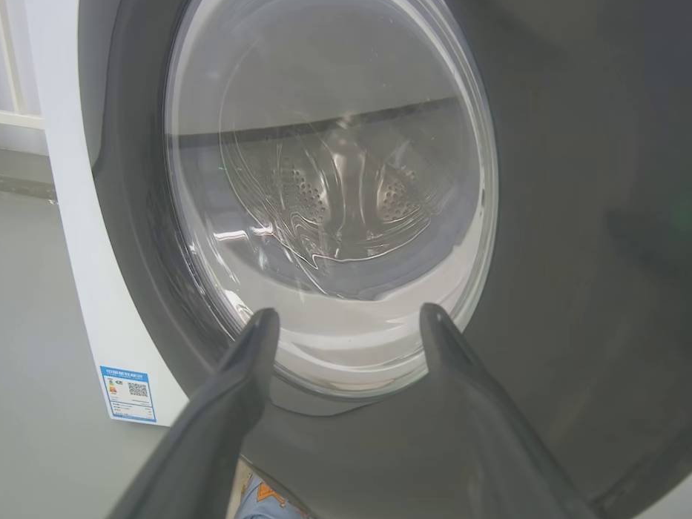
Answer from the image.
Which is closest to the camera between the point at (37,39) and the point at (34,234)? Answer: I'd say the point at (37,39).
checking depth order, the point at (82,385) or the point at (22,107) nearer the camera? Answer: The point at (82,385), I think.
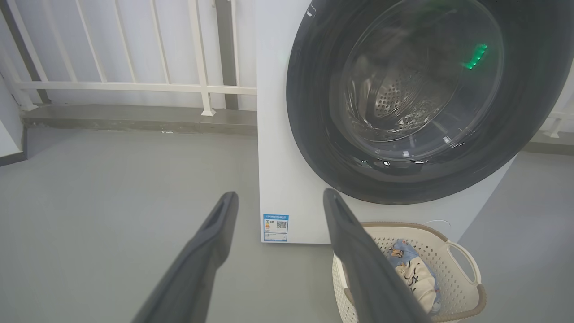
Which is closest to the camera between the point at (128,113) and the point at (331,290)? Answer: I'd say the point at (331,290).
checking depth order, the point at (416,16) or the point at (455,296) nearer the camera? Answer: The point at (416,16), I think.
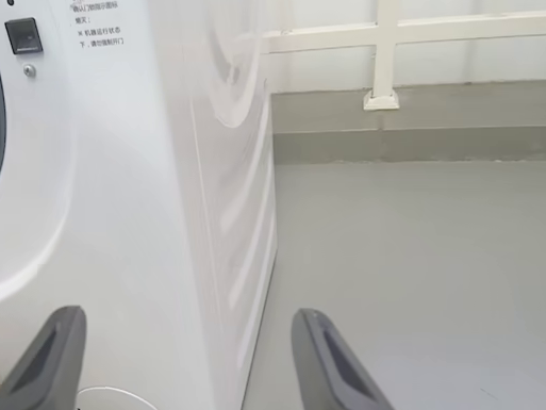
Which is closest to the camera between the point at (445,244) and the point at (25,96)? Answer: I'd say the point at (25,96).
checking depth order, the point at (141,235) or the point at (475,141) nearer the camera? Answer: The point at (141,235), I think.
